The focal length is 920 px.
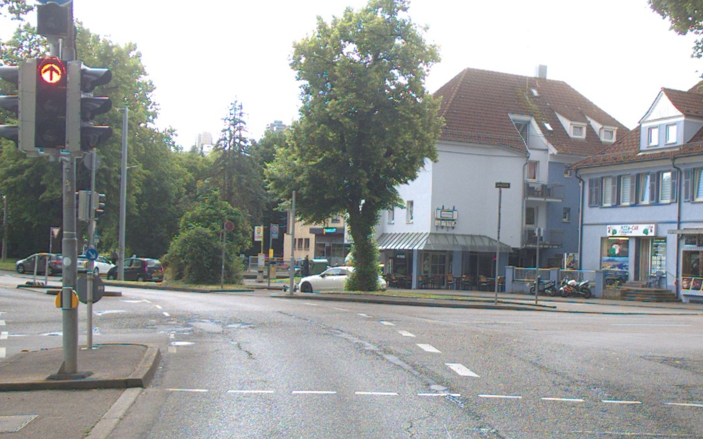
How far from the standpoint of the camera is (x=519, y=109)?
204ft

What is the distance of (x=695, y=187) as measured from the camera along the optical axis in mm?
45860

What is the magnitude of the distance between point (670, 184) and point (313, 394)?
1634 inches

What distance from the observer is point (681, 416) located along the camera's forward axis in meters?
9.08

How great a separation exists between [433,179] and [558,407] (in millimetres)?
47278

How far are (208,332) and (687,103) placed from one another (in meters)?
37.2

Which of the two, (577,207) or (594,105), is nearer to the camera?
(577,207)

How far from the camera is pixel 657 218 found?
48127 millimetres

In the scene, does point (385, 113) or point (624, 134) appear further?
point (624, 134)

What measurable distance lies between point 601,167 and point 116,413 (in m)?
46.5

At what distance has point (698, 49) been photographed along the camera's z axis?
59.7ft

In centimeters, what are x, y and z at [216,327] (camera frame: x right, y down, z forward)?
(-281, 215, 1947)

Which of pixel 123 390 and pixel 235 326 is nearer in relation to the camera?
pixel 123 390

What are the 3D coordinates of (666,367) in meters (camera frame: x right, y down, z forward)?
(4.93, 2.21, 14.03)

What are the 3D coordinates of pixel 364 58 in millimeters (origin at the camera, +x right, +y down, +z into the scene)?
(511, -5966, 36195)

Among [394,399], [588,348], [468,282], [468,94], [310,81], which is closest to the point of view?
[394,399]

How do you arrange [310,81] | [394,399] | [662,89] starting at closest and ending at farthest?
[394,399] → [310,81] → [662,89]

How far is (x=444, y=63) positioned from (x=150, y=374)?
98.6 feet

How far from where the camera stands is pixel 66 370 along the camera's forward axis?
1053 centimetres

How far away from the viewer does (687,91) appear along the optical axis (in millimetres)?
52671

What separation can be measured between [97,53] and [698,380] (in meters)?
67.6

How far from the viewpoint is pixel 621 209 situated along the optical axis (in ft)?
167

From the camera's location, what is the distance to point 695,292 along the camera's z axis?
45081mm
